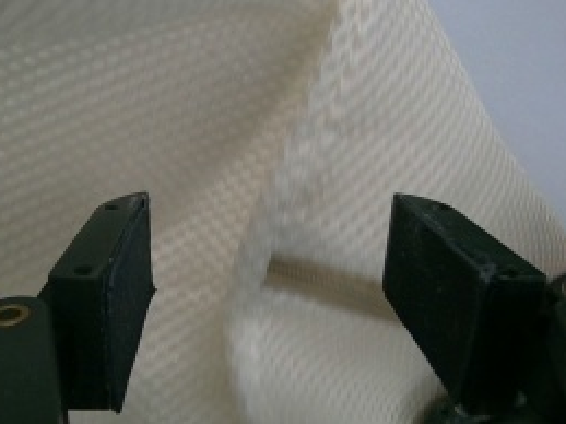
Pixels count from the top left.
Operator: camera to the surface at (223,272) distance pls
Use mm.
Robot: approximately 177 mm
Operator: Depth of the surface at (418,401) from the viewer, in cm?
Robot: approximately 20.4 cm
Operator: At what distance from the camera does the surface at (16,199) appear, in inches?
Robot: approximately 5.6 in
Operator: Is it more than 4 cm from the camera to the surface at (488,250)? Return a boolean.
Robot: true
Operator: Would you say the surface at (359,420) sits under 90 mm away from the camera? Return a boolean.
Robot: false
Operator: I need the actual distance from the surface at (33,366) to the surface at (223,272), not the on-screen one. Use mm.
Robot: approximately 121 mm
